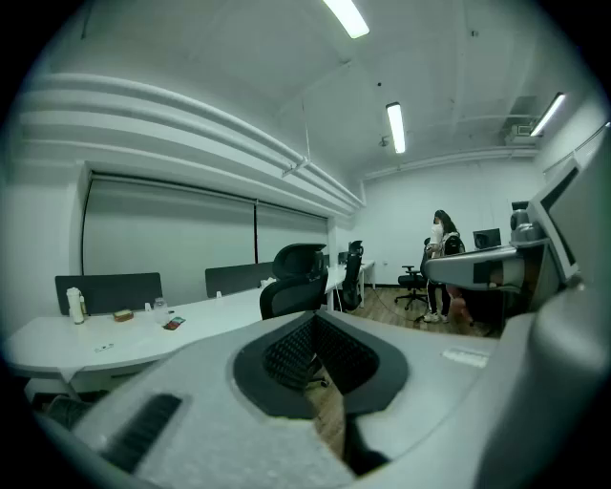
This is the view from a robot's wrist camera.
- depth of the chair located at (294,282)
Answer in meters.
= 0.60
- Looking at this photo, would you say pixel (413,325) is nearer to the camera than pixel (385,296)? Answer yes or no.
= Yes
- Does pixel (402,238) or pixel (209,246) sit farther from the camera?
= pixel (402,238)
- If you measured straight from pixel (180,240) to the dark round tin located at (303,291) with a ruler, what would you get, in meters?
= Dark round tin not visible
